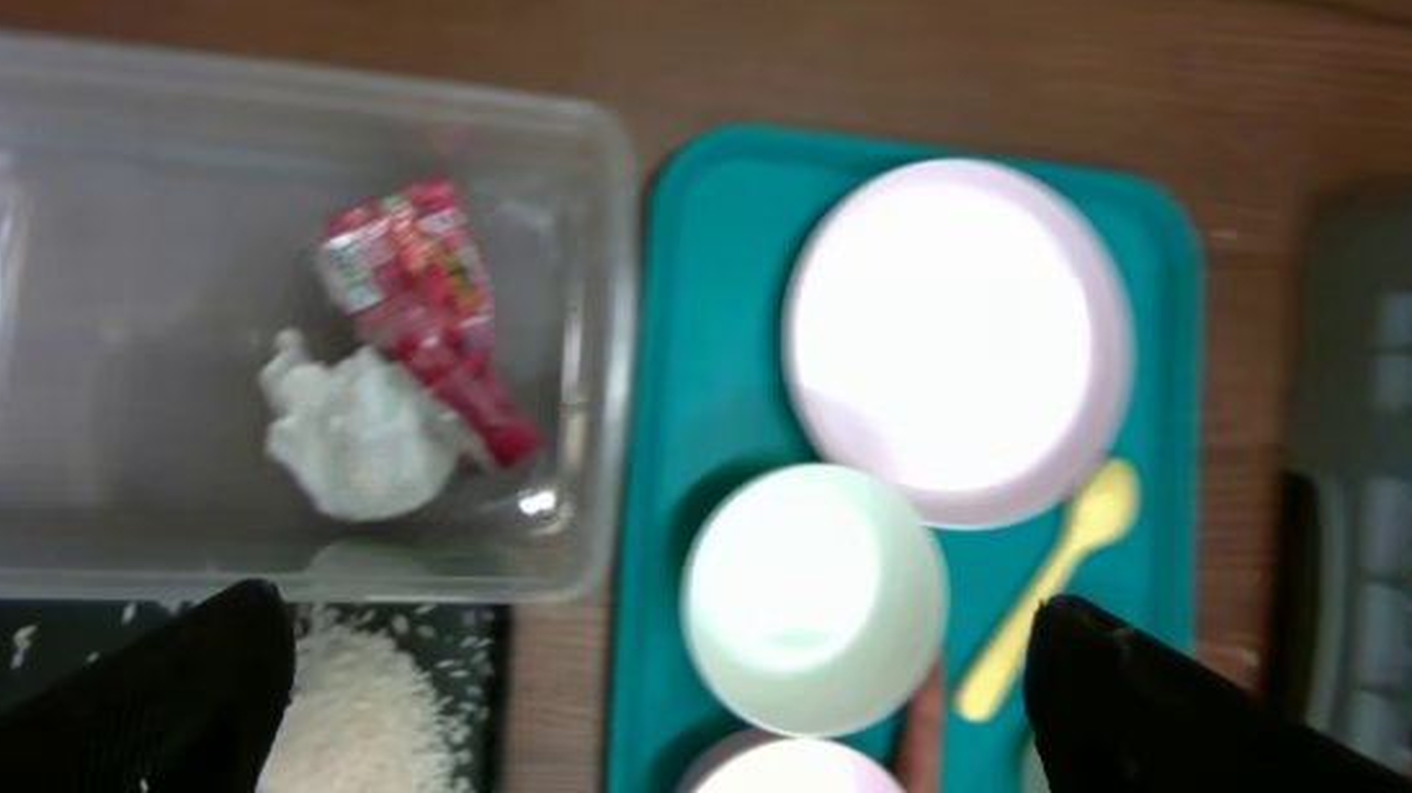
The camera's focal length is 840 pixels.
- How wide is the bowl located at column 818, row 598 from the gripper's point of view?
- 121 mm
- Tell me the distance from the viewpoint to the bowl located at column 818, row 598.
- 404 mm
